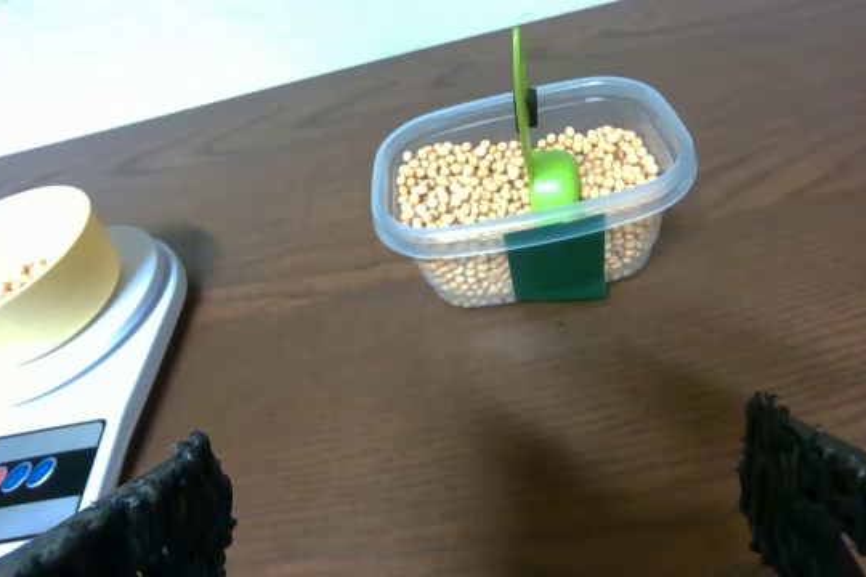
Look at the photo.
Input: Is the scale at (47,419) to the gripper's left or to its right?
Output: Left.
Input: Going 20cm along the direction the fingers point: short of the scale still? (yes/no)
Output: No.
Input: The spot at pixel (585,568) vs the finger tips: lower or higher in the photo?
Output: Lower.
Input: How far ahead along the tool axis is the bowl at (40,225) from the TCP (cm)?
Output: 24.7cm.
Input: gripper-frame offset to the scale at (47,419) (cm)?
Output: 22.7cm left, 11.0cm down, 15.0cm forward.
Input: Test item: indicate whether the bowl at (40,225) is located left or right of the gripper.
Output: Left.
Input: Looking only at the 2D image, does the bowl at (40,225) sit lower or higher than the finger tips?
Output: Higher.
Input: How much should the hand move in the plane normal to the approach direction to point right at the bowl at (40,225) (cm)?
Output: 27.7cm left, 3.2cm down.
